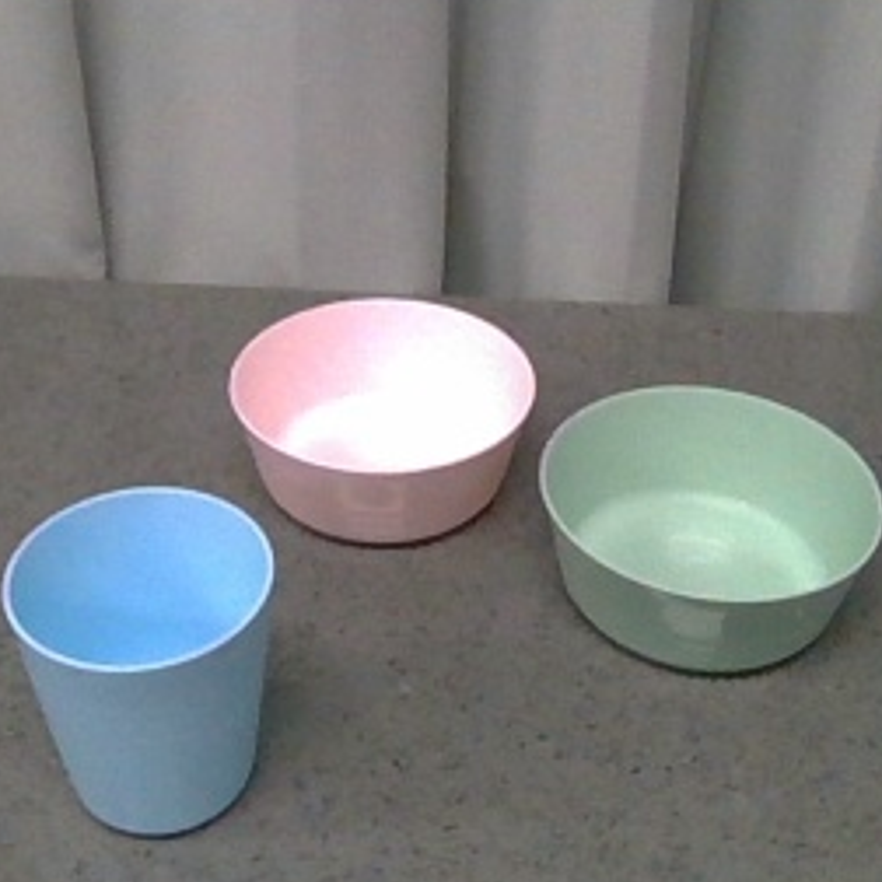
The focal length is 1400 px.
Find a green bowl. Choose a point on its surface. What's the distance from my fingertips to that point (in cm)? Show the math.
Where the fingertips would meet: at (482, 613), depth ~ 10.0 cm
Green bowl: at (715, 519), depth ~ 53.8 cm
Ahead = object depth - fingertip depth = 53.8 - 10.0 = 43.8 cm
Right of the fingertips ~ 12.4 cm
Down from the fingertips ~ 6.2 cm
Distance = sqrt(ahead**2 + right**2 + down**2) = sqrt(43.8**2 + 12.4**2 + 6.2**2) = 45.9 cm
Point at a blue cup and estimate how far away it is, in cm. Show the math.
Pixel: (134, 596)
Edges: (107, 495), (219, 808)
Span in pixels = sqrt((219 - 107)**2 + (808 - 495)**2) = 332 px
Actual span ~ 9.9 cm
Depth = focal length * actual span / span in pixels = 1400 * 9.9 / 332 = 41.7 cm
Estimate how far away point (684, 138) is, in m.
0.681
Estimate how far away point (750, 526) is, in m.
0.531
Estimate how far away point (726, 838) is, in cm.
41.8
